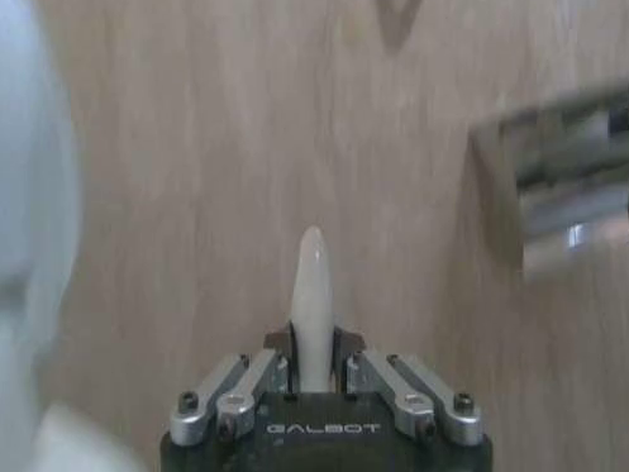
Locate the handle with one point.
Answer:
(311, 281)

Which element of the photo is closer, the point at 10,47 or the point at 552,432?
the point at 10,47

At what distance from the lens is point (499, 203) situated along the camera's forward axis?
0.526 meters

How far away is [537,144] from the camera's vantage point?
1.435 feet

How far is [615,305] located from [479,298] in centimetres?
16.1

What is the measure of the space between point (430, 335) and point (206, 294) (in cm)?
34.4

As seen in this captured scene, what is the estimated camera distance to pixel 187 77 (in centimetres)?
61.8

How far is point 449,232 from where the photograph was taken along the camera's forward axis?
537 millimetres

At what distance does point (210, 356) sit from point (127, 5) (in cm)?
42.7

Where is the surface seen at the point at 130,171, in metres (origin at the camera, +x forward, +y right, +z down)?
(0.636, -0.289, -0.076)

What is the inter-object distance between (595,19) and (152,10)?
59.5 centimetres

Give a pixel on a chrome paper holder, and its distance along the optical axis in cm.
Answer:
[560, 180], 43.5 cm

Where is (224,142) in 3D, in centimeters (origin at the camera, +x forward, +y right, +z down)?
(62.8, -13.9, -10.8)

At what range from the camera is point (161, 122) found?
63.3 centimetres

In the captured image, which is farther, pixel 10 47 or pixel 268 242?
pixel 268 242

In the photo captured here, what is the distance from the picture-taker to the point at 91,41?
1.976ft

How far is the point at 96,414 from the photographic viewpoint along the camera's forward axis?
0.684 metres

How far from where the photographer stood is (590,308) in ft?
1.720

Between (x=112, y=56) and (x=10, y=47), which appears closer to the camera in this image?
(x=10, y=47)
